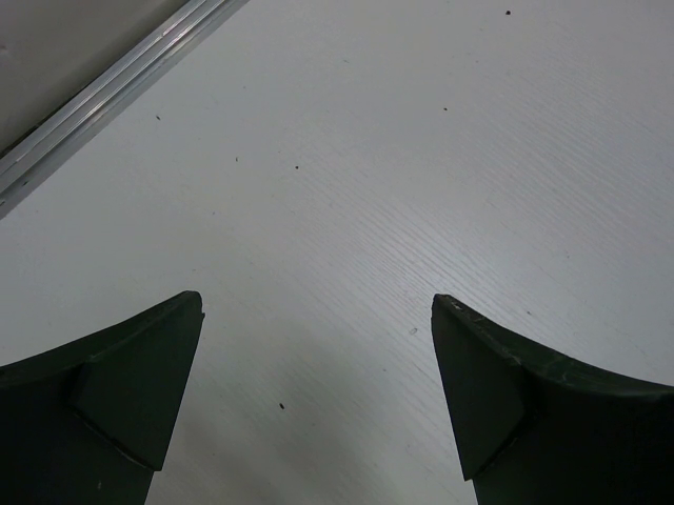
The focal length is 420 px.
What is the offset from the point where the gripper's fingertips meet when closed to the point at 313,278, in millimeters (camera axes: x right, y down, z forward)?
(-5, -3, 119)

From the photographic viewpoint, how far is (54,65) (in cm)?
32.3

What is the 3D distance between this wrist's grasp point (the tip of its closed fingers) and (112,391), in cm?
7.4

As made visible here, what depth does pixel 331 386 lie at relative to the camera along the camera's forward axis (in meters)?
0.253

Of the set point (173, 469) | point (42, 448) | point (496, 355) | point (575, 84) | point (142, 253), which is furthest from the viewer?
point (575, 84)

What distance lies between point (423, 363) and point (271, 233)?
12.9 cm

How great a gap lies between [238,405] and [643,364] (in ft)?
0.831

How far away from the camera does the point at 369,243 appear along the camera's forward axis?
274mm

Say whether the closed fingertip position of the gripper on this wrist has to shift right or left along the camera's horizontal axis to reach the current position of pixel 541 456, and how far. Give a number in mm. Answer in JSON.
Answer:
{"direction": "right", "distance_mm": 43}

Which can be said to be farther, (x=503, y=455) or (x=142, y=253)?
(x=142, y=253)

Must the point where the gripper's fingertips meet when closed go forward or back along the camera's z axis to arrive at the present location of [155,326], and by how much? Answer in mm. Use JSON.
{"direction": "back", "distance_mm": 38}

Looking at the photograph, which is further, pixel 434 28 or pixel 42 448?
pixel 434 28

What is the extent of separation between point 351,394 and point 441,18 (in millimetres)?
283

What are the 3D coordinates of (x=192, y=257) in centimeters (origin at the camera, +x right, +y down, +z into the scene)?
(-9.0, 0.0, 27.2)

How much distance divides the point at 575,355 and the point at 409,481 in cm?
13.0

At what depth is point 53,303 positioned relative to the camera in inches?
10.44

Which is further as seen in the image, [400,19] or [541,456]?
[400,19]

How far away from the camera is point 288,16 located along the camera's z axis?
315 millimetres

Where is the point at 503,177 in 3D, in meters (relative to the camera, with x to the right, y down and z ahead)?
(0.121, -0.055, 0.284)

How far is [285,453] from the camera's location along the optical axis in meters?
0.244

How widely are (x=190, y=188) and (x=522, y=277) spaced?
230mm

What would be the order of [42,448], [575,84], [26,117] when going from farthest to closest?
[26,117] > [575,84] > [42,448]

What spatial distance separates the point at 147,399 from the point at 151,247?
185 mm

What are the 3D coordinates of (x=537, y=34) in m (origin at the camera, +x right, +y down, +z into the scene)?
(0.158, -0.169, 0.311)

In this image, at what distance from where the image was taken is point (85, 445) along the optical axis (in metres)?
0.081

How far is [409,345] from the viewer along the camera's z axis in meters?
0.259

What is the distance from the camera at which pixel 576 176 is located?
28.5cm
